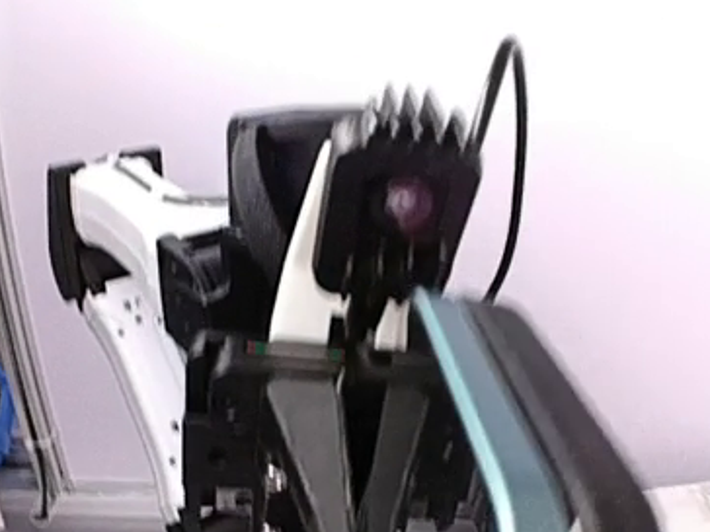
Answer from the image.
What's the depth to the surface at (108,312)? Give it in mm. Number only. 500
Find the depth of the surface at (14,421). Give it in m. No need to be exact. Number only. 0.82
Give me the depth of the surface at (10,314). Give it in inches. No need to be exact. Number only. 26
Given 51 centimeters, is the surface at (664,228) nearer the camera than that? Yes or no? No
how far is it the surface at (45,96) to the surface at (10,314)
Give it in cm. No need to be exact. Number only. 23
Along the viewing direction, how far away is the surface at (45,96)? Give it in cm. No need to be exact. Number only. 61
